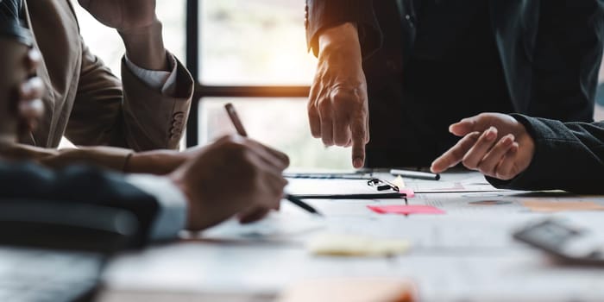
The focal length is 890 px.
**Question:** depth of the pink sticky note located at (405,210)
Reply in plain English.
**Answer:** In this image, the depth of the pink sticky note located at (405,210) is roughly 37.7 in.

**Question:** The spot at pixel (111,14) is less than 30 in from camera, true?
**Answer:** no

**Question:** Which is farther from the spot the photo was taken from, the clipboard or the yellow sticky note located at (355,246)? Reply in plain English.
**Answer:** Of the clipboard and the yellow sticky note located at (355,246), the more remote from the camera is the clipboard.

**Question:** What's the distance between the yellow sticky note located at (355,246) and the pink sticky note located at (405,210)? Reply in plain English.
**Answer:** The yellow sticky note located at (355,246) and the pink sticky note located at (405,210) are 8.8 in apart.

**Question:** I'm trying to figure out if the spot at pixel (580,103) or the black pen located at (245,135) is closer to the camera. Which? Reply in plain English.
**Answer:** When the spot at pixel (580,103) and the black pen located at (245,135) are compared by distance to the camera, the closer is the black pen located at (245,135).

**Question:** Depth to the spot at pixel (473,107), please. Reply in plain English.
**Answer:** The distance between the lens and the spot at pixel (473,107) is 62.9 in.

